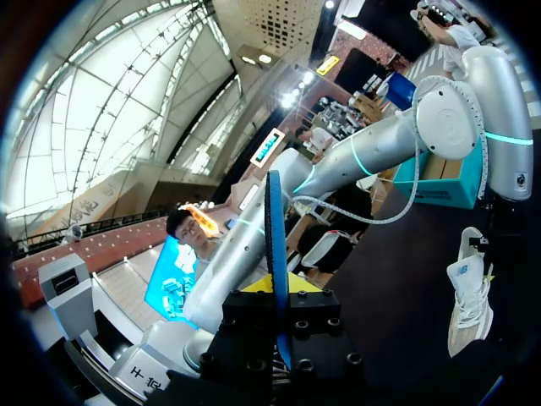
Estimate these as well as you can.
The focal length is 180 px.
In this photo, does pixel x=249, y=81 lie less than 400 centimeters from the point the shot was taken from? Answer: No
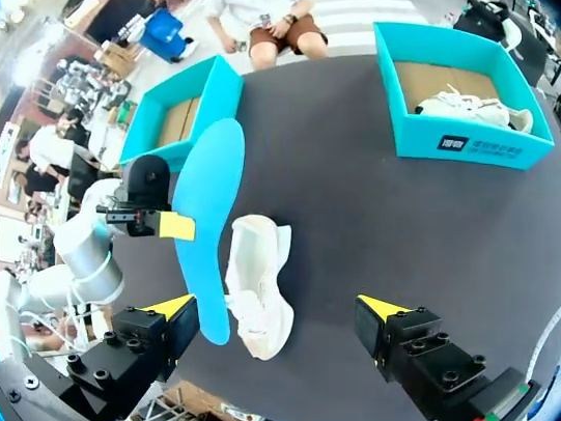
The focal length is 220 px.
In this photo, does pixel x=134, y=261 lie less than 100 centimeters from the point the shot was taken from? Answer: Yes
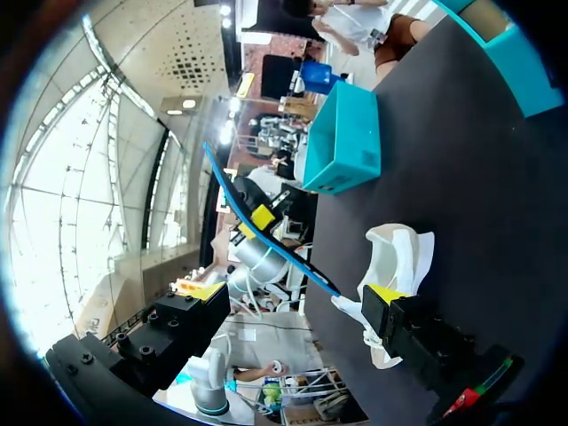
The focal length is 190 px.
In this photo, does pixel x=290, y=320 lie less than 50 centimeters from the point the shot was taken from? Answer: No
